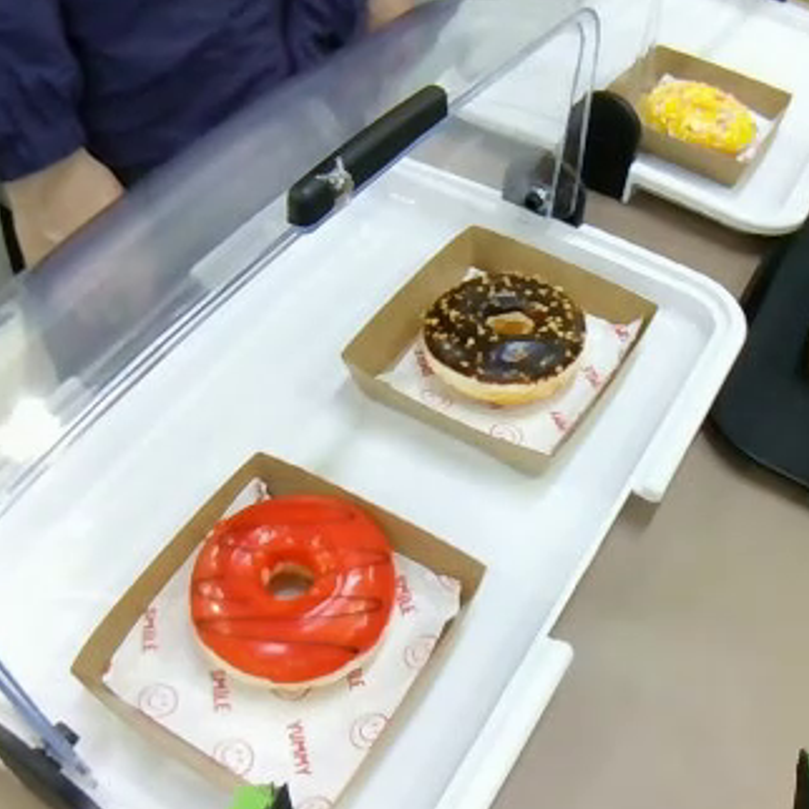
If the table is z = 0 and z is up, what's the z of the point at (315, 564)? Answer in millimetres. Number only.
40
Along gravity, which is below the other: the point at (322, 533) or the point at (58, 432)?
point at (322, 533)
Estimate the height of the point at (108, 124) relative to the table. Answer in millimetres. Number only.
49
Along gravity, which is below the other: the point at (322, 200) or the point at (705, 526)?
point at (705, 526)
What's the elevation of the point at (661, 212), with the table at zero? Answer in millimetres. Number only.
0
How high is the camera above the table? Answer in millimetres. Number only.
386
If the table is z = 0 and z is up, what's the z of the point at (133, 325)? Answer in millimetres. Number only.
192
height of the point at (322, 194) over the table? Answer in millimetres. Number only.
204
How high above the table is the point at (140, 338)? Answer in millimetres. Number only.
191
